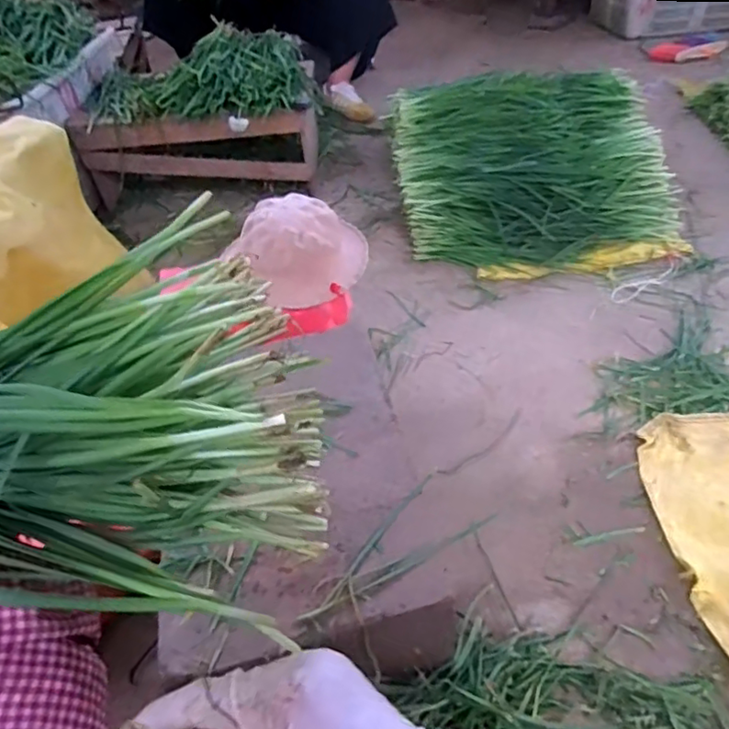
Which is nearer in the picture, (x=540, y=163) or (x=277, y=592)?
(x=277, y=592)

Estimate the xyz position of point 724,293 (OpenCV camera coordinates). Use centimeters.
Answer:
(72.1, -14.2, 118.5)

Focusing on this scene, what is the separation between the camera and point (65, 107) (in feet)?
4.926

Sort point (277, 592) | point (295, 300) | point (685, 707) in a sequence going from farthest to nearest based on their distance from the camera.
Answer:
point (295, 300)
point (685, 707)
point (277, 592)

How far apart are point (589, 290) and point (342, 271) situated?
543 mm

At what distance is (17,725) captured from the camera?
28.5cm

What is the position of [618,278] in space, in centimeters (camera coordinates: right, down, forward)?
(52.8, -17.9, 123.2)

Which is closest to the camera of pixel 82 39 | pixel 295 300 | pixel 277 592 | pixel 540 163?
pixel 277 592

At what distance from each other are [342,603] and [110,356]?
36.6 centimetres

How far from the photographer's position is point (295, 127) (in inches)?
56.68

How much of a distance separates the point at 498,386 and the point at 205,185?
3.444 ft

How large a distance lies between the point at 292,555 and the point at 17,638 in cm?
33.7

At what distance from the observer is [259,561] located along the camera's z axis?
0.619m

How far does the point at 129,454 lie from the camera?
0.300m

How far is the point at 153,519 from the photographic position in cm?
31.8

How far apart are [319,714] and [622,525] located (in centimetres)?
72.9

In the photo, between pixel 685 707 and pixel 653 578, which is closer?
pixel 685 707

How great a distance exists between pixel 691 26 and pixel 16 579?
287.5 cm

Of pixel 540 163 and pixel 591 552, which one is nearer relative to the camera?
pixel 591 552

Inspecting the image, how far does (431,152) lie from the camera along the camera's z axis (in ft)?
4.531

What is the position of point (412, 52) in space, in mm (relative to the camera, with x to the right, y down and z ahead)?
(203, -1310, 2489)

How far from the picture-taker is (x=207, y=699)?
0.812ft

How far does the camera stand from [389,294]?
4.123 ft
